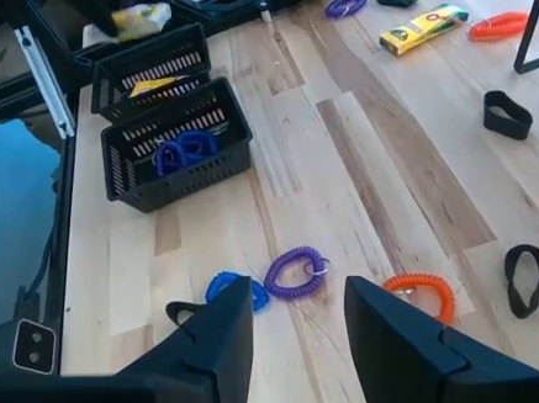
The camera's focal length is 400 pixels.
[request] If paper is unrolled rightward across the image from beyond both, which of the black frame rail at pixel [522, 67] or the orange coil at pixel [406, 281] vanishes under it second?
[reply] the black frame rail
[request] Would the claim 'the black frame rail at pixel [522, 67] sits to the left of the orange coil at pixel [406, 281] from the camera's view' be a mistake?
[reply] yes
